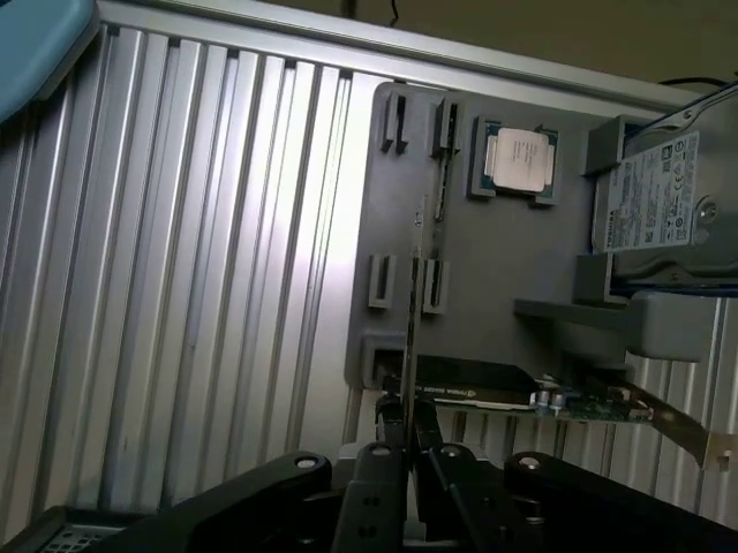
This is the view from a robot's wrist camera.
Prompt: What's the range from the camera to the spot at <415, 414> (centimetres)?
Response: 14.0 cm

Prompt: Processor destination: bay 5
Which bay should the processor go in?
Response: The processor should go in bay 5.

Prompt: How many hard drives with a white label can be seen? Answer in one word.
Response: One

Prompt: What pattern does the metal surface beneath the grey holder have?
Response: parallel ridges and grooves

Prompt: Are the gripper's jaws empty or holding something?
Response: The gripper's jaws are holding a thin, flat item.

